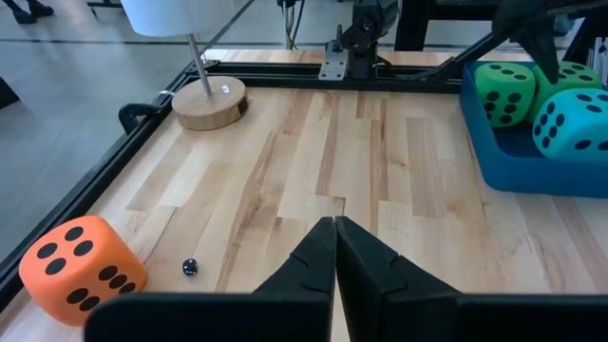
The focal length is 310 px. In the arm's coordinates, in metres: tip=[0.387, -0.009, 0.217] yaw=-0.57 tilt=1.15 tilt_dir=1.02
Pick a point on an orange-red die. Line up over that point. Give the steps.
Orange-red die: pixel (81, 263)
Where the gripper would land: below the image
Error right in the image ≈ -0.231 m
Error up in the image ≈ 0.080 m
Image right, in the arm's axes = (cos(yaw), sin(yaw)) = (cos(-0.57), sin(-0.57)) = (0.842, -0.540)
Image up, in the arm's axes = (-sin(yaw), cos(yaw)) = (0.540, 0.842)
Move = error right * image right + error up * image up = -0.231 * (0.842, -0.540) + 0.080 * (0.540, 0.842) = (-0.151, 0.192) m
Target = tip + move = (0.387, -0.009) + (-0.151, 0.192) = (0.236, 0.183) m
Distance to move = sqrt((-0.151)^2 + 0.192^2) = 0.244 m
Already lined up (within 0.02 m)? 0.244 >= 0.02, so no
